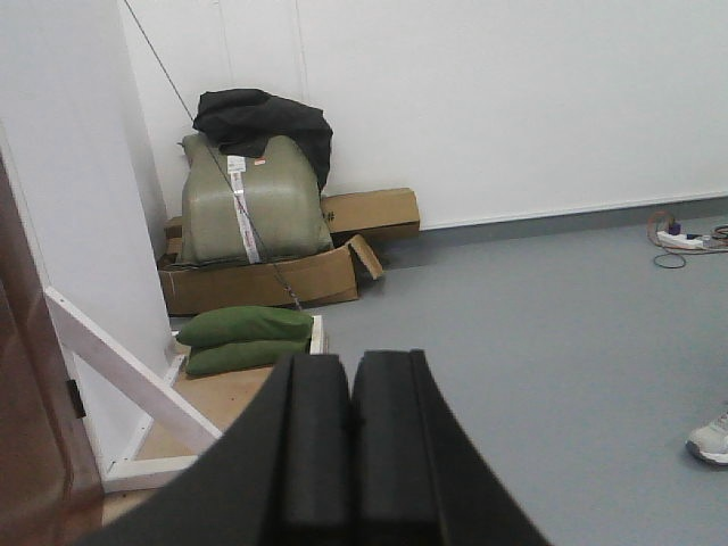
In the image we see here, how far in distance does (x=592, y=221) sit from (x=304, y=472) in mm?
3074

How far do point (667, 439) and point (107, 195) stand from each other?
1.638 meters

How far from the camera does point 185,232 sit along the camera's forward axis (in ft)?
7.509

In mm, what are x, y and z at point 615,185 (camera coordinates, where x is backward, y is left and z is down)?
(-2847, -1319, -312)

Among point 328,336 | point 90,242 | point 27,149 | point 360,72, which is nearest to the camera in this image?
point 27,149

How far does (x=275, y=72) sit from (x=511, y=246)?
1415 millimetres

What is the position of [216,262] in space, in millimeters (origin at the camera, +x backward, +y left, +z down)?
(-2272, 544, 56)

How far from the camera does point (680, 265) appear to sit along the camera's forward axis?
2404 millimetres

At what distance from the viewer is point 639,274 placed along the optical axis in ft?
7.742

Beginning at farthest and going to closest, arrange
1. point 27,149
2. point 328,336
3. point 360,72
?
point 360,72
point 328,336
point 27,149

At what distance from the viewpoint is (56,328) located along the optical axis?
129.3 cm

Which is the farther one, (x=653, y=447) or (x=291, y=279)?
(x=291, y=279)

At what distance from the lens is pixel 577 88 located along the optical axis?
2.658m

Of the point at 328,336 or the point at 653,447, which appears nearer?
the point at 653,447

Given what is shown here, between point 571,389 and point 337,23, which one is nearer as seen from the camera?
point 571,389

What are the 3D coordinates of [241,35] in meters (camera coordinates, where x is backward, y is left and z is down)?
(-2.541, 0.494, -0.952)

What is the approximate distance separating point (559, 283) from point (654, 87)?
1104 mm

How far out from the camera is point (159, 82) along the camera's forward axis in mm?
2613

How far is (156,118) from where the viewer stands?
8.760 ft

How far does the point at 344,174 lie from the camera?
2.784 meters

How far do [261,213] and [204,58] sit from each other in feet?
2.733

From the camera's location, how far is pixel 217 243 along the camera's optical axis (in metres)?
2.264

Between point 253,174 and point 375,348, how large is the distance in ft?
2.963
